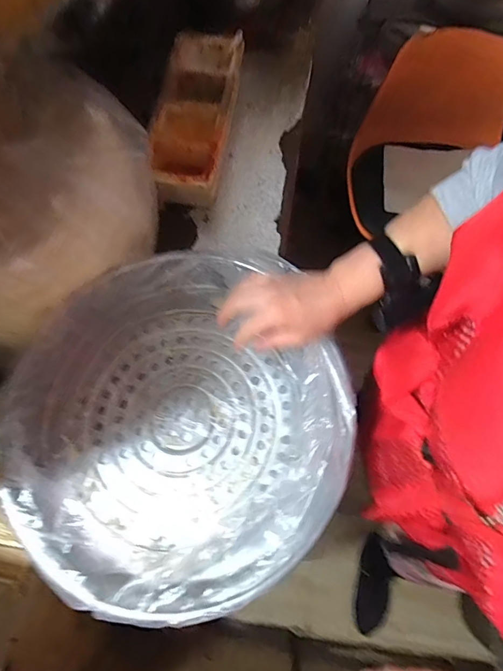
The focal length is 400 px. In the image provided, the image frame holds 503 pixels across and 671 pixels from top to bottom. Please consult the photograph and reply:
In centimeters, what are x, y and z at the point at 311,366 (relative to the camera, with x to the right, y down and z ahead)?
(6.7, 3.4, 44.6)

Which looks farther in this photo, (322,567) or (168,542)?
(322,567)

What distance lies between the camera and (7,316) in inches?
19.45

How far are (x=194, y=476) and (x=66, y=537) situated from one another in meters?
0.15

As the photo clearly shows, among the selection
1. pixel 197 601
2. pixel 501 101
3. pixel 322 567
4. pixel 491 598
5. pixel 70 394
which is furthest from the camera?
pixel 322 567

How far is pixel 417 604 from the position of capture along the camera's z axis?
1106 mm

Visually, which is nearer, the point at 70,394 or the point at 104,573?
the point at 104,573

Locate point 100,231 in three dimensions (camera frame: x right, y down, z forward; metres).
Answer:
(-0.186, -0.129, 0.490)

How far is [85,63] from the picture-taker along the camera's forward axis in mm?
730

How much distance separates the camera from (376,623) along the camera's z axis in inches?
43.00

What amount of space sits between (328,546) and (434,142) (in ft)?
3.77

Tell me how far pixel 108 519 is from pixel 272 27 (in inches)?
35.14

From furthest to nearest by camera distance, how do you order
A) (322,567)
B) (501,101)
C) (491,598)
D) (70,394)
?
1. (322,567)
2. (501,101)
3. (70,394)
4. (491,598)

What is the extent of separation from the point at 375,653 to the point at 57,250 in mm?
1246

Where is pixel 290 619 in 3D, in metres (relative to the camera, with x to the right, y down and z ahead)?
(0.107, 0.785, 1.105)

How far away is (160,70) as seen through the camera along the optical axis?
75.6cm

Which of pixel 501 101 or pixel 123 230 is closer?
pixel 123 230

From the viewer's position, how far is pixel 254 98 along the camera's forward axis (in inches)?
28.41

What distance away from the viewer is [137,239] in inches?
21.71

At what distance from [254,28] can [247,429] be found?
75.3 cm

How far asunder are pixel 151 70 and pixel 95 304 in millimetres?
493

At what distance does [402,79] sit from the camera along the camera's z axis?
0.88 metres

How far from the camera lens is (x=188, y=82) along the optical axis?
0.67 metres
